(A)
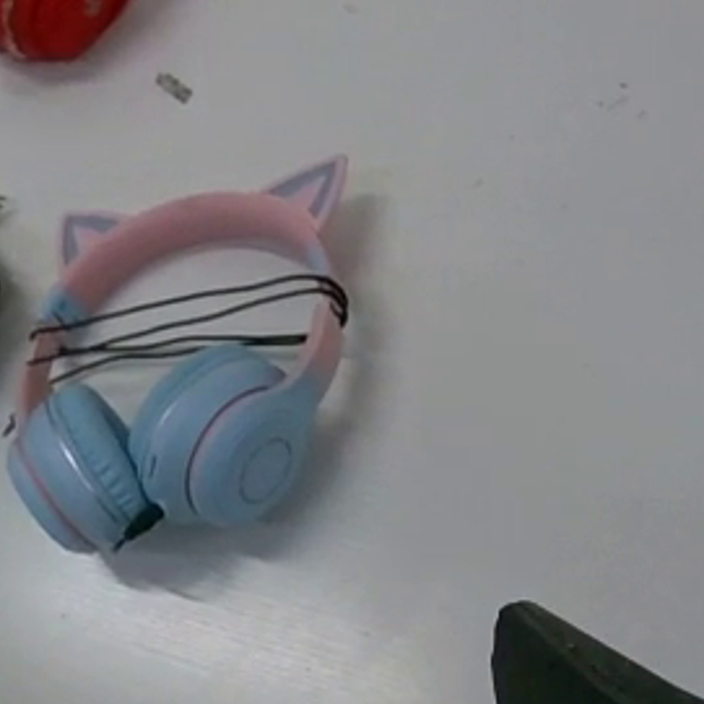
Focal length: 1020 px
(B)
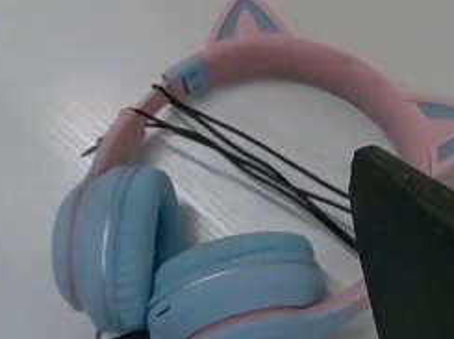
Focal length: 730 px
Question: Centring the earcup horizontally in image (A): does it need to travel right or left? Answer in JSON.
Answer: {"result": "right"}

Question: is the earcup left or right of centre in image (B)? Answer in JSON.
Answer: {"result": "left"}

